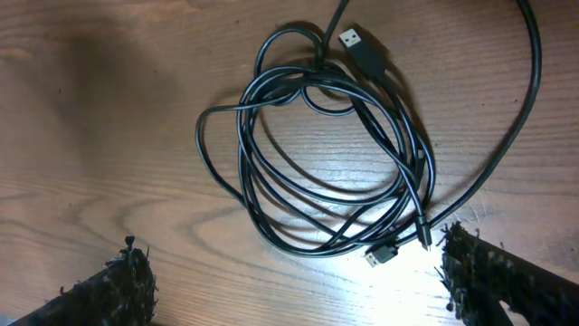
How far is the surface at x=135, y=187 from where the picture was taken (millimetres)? 344 millimetres
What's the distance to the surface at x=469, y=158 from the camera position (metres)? 0.208 metres
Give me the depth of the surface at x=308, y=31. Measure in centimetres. 22.4 centimetres
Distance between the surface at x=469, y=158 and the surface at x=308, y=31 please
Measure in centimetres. 15.1 centimetres
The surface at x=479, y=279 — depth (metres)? 0.072 metres
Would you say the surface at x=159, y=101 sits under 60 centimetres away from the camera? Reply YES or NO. YES
